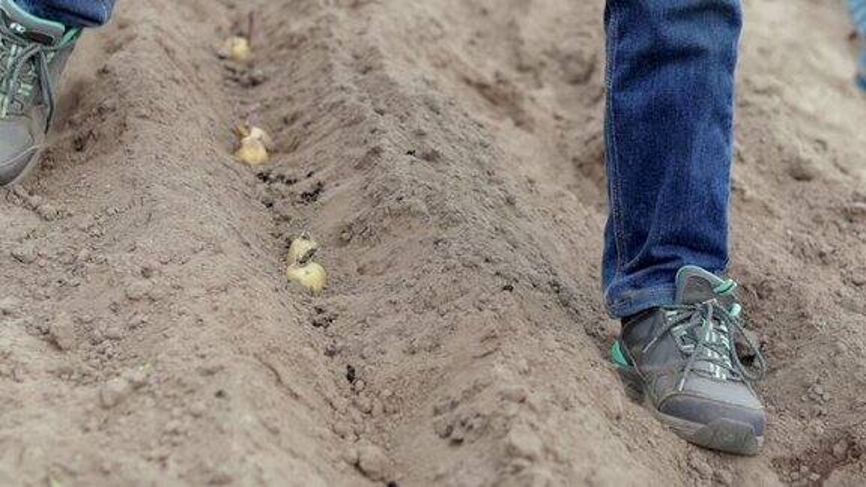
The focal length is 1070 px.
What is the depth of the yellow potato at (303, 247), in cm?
280.1
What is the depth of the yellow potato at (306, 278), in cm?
271.1
